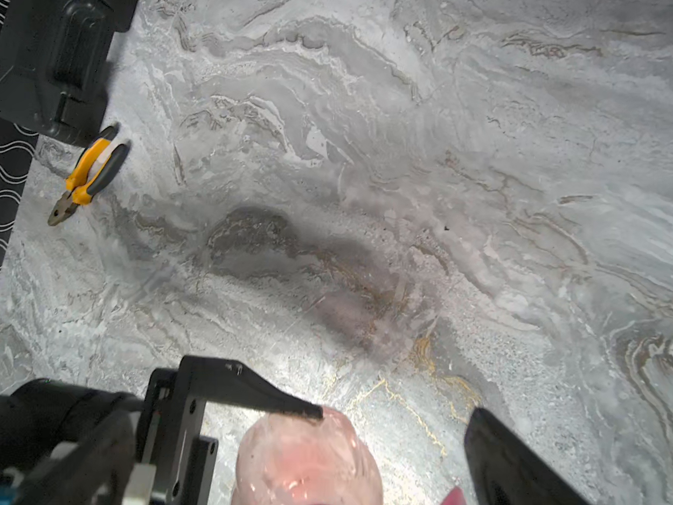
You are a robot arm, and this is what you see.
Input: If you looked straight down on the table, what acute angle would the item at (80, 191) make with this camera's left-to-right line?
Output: 46°
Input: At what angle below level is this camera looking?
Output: 73°
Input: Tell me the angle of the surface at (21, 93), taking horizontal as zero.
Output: 2°
